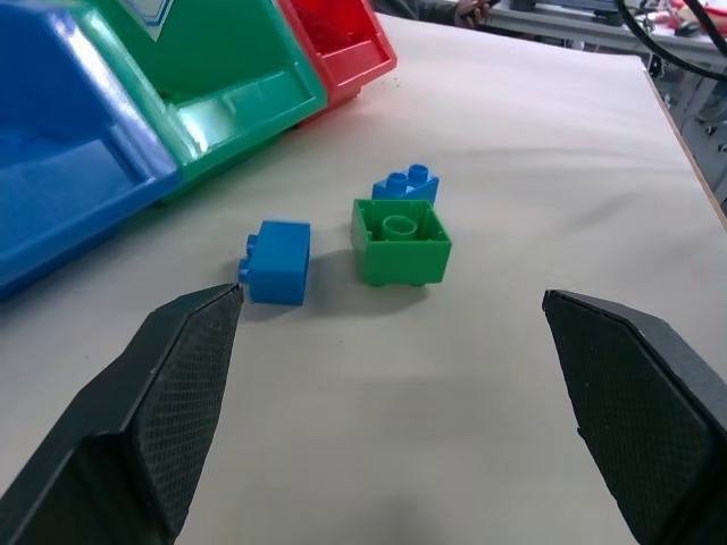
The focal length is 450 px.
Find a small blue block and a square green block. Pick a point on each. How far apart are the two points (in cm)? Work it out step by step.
Small blue block: pixel (415, 184), depth ≈ 21.0 cm
Square green block: pixel (402, 244), depth ≈ 16.5 cm
Gap across the image ≈ 3.3 cm
Depth gap = 21.0 - 16.5 = 4.5 cm
Total distance = √(gap across the image² + depth gap²) = √(3.3² + 4.5²) = 5.6 cm
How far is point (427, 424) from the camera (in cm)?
13.0
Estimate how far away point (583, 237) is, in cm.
22.5
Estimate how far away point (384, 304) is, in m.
0.17
